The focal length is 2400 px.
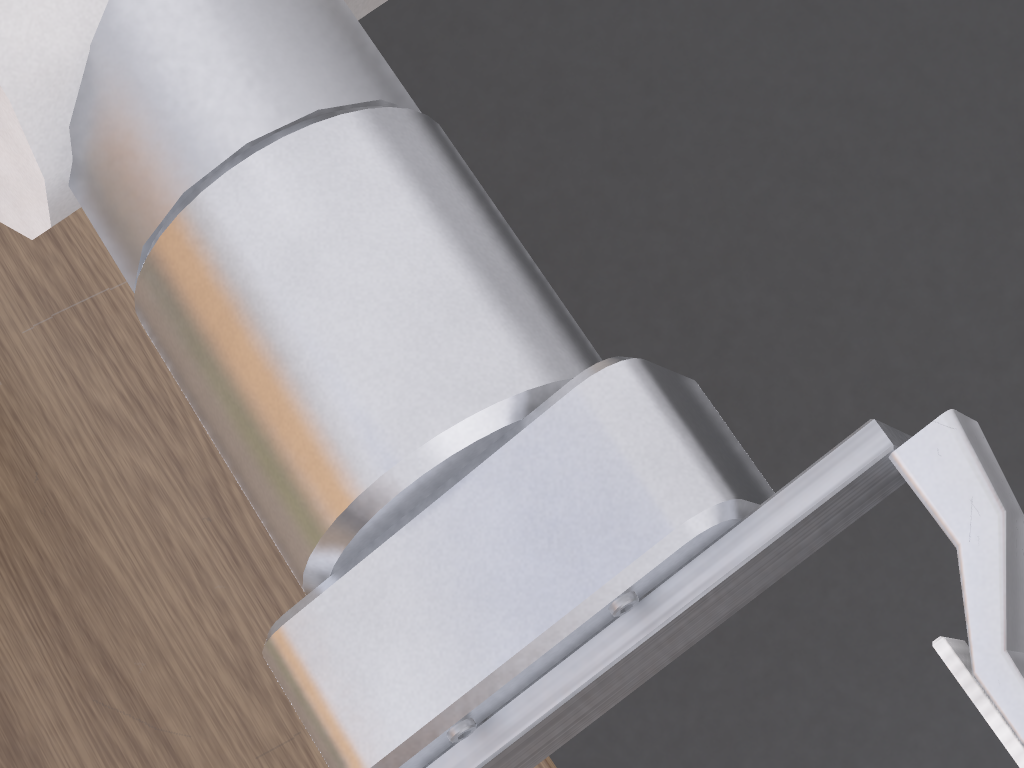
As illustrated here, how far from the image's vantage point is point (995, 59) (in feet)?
5.539

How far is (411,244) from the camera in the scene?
0.392 meters

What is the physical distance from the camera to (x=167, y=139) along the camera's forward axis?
1.329 feet

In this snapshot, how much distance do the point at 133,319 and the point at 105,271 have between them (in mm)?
23

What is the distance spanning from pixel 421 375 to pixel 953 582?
1.116 m

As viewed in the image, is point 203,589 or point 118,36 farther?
point 203,589

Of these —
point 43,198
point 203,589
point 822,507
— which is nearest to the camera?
point 822,507

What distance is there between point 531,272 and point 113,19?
85 mm

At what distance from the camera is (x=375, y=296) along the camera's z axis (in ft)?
1.268

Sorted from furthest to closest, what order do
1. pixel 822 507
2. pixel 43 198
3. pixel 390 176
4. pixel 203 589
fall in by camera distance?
pixel 203 589, pixel 43 198, pixel 390 176, pixel 822 507

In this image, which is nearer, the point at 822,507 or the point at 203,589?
the point at 822,507

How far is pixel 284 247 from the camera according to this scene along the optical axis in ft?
1.285

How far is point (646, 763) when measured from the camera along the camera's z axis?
1.395 m

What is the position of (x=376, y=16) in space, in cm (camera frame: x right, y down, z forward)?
(-9.8, -26.6, 173.5)

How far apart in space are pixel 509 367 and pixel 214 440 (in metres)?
0.058

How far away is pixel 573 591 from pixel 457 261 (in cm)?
5.9

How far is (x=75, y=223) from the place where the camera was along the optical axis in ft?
2.608

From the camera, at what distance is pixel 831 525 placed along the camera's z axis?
0.383m

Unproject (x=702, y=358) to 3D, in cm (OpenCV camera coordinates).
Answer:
(12.3, -1.7, 155.4)

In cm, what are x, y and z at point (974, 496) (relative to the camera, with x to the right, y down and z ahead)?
(7.0, 1.7, 36.2)

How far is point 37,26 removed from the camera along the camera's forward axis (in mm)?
409

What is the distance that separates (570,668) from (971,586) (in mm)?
65
